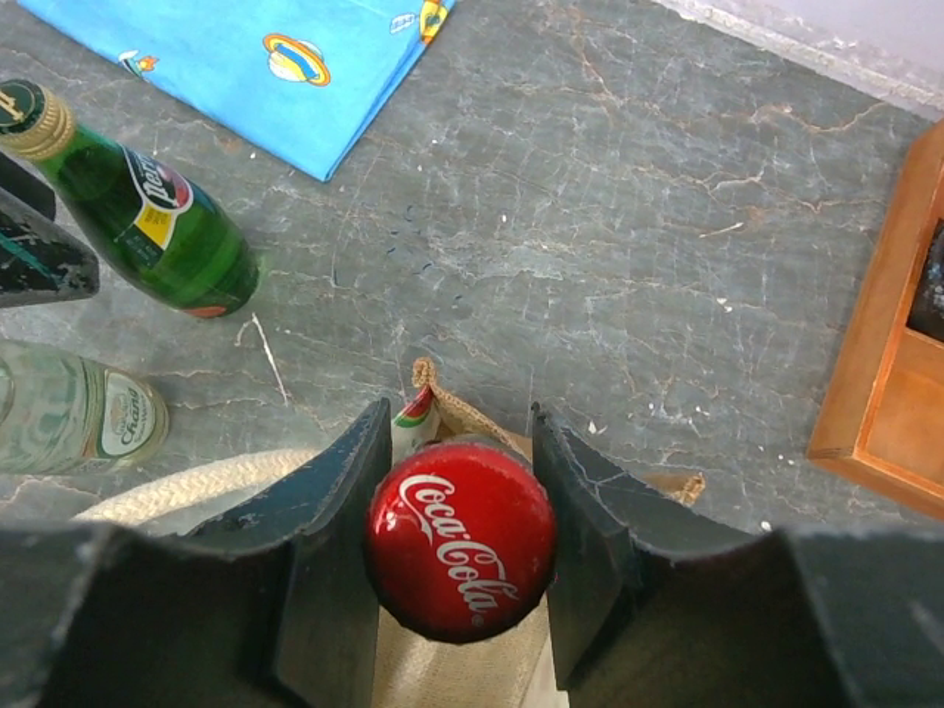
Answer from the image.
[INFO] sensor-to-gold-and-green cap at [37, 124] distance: 22 cm.
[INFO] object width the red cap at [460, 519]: 3 cm.
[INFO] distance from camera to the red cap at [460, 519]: 9 cm.
